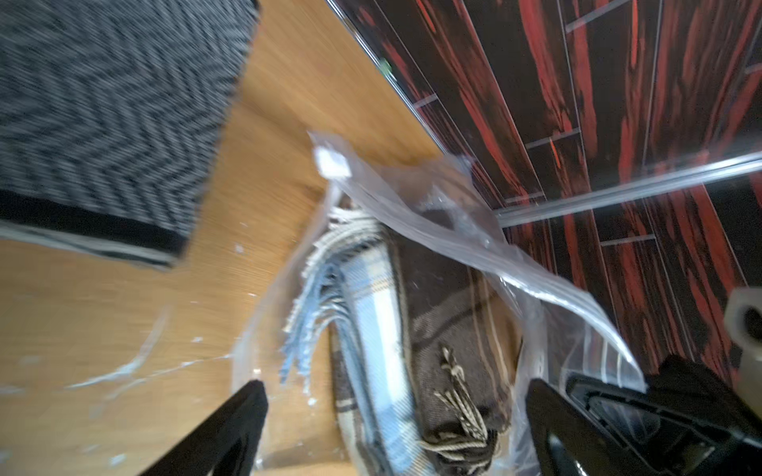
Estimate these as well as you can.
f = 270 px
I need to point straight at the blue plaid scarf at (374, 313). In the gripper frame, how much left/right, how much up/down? left 0.4 in and down 3.2 in
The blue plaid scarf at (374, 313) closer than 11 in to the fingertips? yes
